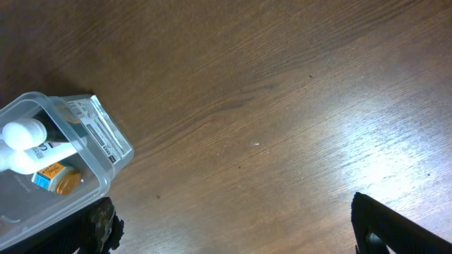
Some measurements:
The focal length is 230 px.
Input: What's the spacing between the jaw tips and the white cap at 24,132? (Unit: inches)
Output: That's about 9.3in.
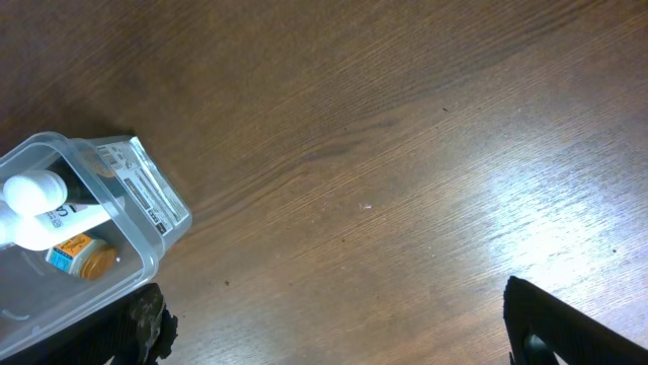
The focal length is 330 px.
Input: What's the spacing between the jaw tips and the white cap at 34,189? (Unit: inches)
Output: That's about 9.3in.
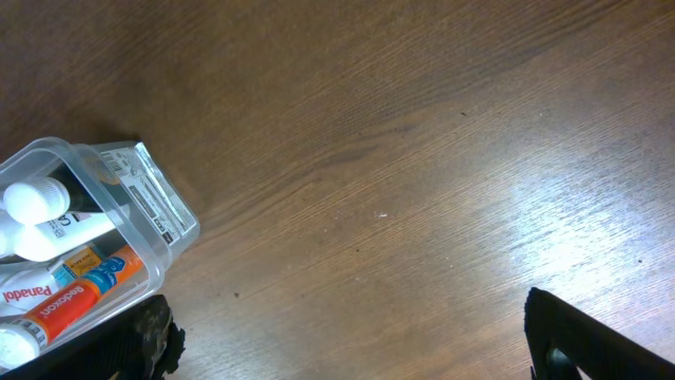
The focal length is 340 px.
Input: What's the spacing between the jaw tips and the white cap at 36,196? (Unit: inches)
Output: That's about 9.3in.
